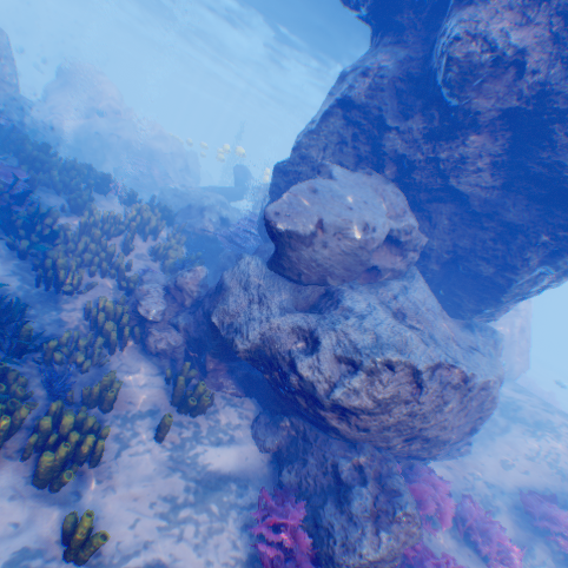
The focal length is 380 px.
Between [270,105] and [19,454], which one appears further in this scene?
[270,105]

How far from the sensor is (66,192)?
10.7 m

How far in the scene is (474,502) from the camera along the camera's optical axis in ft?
28.6

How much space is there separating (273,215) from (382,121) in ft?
11.4

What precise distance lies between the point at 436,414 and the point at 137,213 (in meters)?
8.84

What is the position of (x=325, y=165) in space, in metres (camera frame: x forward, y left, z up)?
(7.69, -0.80, 2.28)

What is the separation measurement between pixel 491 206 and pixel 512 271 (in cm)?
153

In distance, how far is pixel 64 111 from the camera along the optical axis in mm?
23257

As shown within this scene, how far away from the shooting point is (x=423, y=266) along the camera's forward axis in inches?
383

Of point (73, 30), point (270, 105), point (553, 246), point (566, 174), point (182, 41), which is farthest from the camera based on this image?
point (73, 30)

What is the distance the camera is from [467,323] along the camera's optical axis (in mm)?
9953

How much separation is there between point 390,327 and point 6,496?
18.7 ft

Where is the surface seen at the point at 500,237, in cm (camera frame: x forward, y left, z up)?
(835, -454, 93)

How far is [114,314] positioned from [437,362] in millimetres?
6143

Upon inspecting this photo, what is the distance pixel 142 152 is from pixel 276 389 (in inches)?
798

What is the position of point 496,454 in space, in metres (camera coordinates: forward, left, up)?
(11.18, -6.31, -5.11)

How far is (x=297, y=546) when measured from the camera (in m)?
5.09

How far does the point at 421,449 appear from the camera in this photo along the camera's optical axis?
718 centimetres

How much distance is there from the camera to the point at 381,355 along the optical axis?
18.6ft

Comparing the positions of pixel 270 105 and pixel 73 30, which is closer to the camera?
pixel 270 105

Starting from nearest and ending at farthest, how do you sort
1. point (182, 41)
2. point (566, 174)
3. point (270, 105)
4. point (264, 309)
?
point (264, 309), point (566, 174), point (182, 41), point (270, 105)

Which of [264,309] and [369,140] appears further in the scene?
[369,140]

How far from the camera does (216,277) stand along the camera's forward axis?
12083mm
